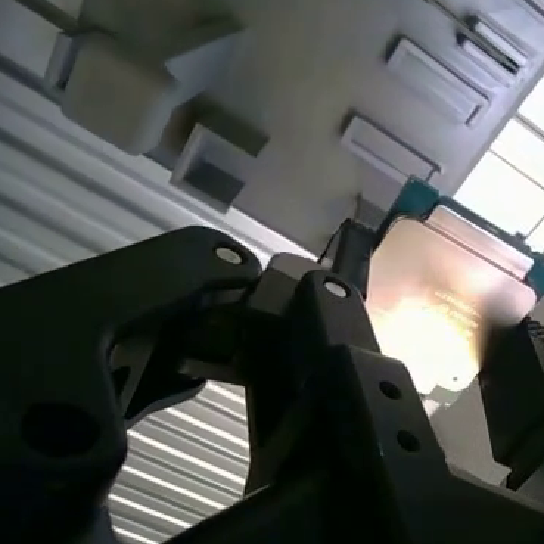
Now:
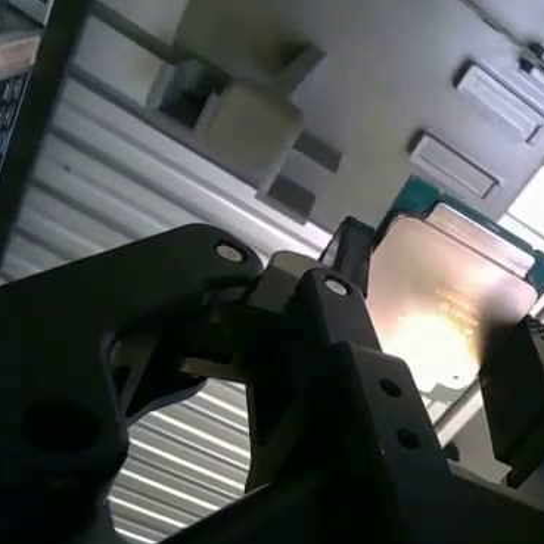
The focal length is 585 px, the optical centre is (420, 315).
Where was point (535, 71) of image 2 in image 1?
[469, 45]
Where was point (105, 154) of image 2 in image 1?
[16, 137]
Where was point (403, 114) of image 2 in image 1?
[333, 95]
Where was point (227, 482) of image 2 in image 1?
[173, 488]
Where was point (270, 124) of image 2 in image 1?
[132, 90]
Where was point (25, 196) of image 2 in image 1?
out of view
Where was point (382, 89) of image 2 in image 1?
[308, 66]
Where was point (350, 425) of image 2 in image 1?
on the gripper
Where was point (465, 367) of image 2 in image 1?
moved
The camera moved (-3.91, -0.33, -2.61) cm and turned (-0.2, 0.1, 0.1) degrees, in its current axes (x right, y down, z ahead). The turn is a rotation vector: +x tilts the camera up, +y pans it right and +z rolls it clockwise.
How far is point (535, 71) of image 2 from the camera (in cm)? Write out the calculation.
In image 1: (469, 45)
Lens distortion: small
Corrected for the turn = (469, 45) rotated by (0.2, -0.1, -0.1) degrees = (468, 42)
Shift in x = 468 - 535 = -67 px
Pixels from centre = 468 - 420 = 48 px
Depth = (focal length * move right - pixels from centre * move ahead) / shift = (585 * (-3.91) - 48 * (-2.61)) / (-67) = (-2287.35 - (-125.28)) / (-67) = -2162.07 / (-67) = 32.3 cm
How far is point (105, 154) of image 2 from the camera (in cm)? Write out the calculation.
In image 1: (16, 137)
Lens distortion: small
Corrected for the turn = (16, 137) rotated by (0.2, -0.1, -0.1) degrees = (14, 135)
Shift in x = 14 - 105 = -91 px
Pixels from centre = 14 - 420 = -406 px
Depth = (focal length * move right - pixels from centre * move ahead) / shift = (585 * (-3.91) - (-406) * (-2.61)) / (-91) = (-2287.35 - 1059.66) / (-91) = -3347.01 / (-91) = 36.8 cm
